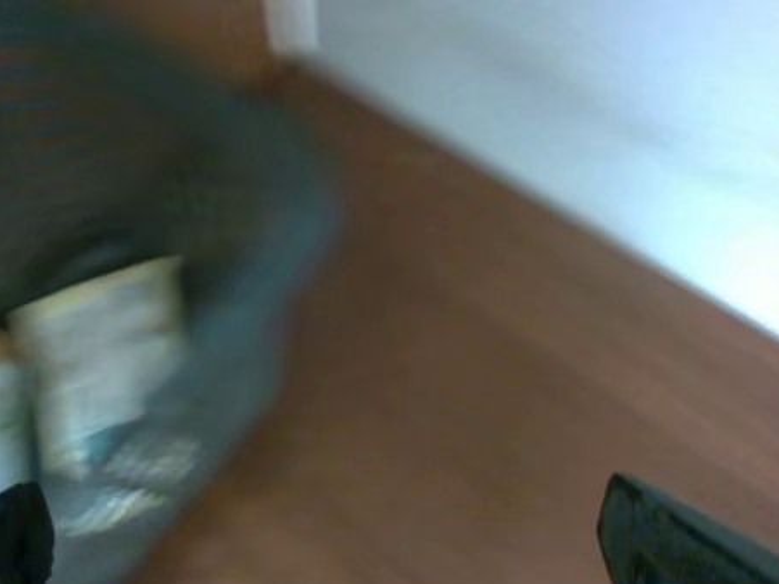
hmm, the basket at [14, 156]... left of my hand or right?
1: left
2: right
1: left

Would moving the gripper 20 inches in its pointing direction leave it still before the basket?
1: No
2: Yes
1: No

